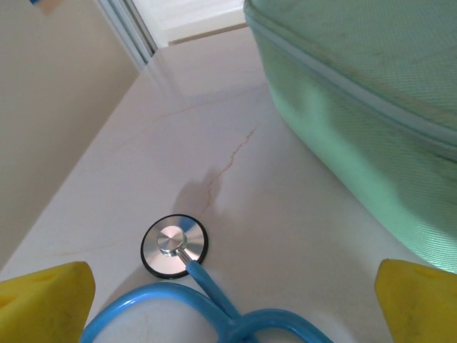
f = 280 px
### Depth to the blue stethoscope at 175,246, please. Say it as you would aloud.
One hundred eighty-five millimetres.

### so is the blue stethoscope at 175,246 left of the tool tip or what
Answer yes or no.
Yes.

